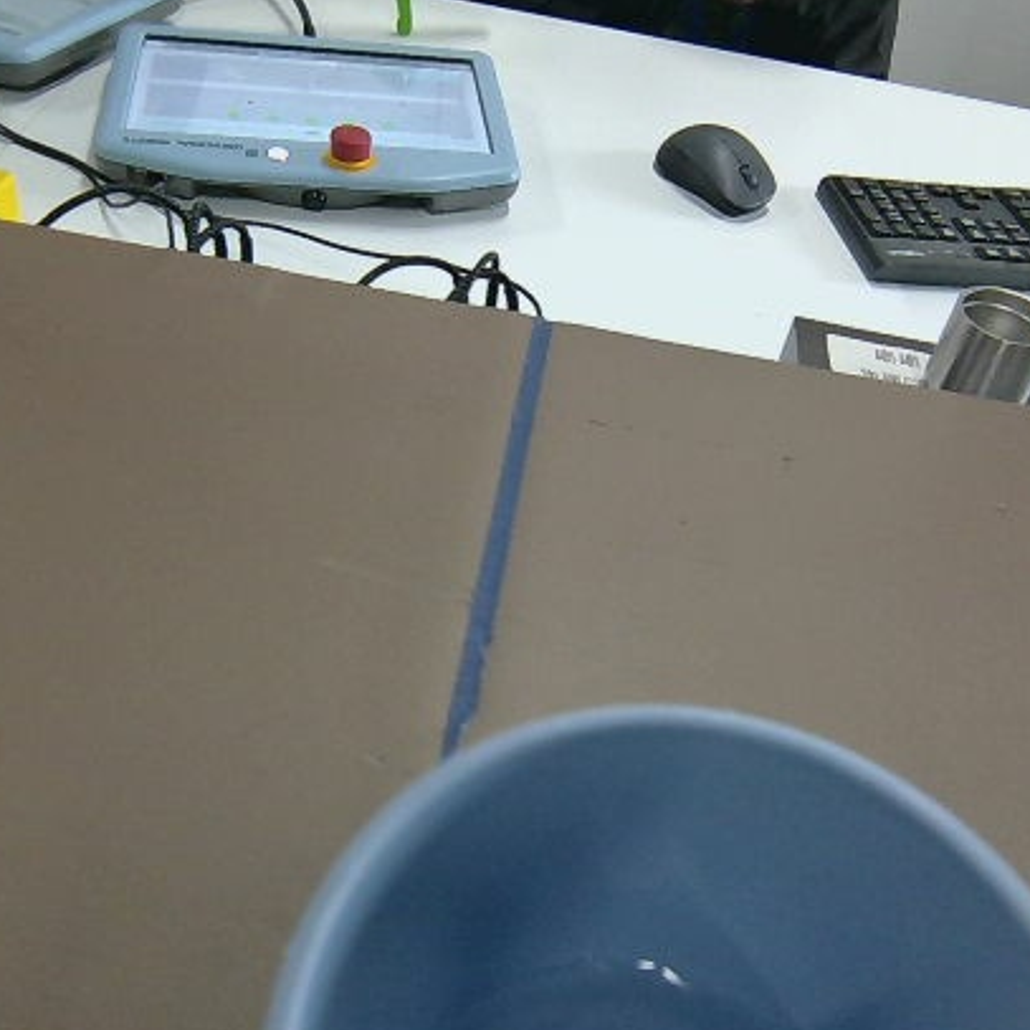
Please, the length of the mouse in mm? Answer: 93 mm.
Along the viewing direction, how far away is the keyboard in mm? Answer: 893 mm.
depth from camera for the cup near x=995, y=342
[mm] Answer: 606 mm.
Depth of the mouse from the viewer in mm? Answer: 914 mm.
